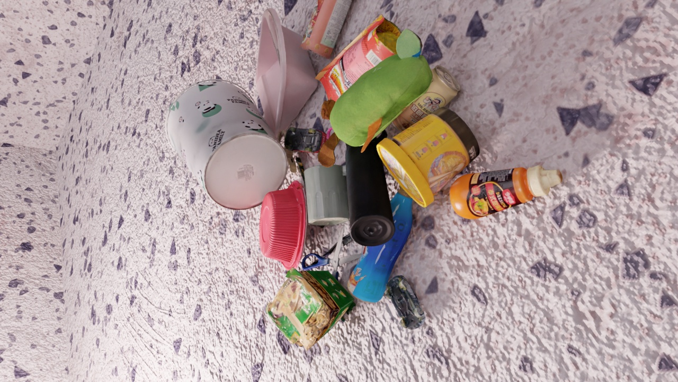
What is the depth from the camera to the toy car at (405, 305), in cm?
79.2
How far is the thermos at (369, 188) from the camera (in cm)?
81.0
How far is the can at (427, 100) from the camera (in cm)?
80.1
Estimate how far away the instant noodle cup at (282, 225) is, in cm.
100.9
